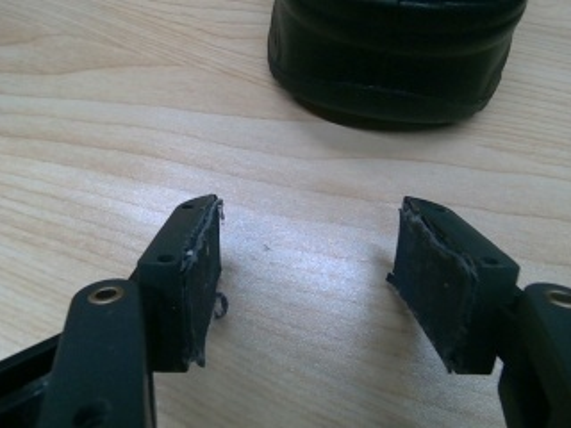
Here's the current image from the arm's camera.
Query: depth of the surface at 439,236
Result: 7.9 centimetres
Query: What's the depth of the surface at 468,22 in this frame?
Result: 10.7 centimetres
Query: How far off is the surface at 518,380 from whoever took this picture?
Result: 6.5 centimetres
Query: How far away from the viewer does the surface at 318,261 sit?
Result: 11.2 centimetres
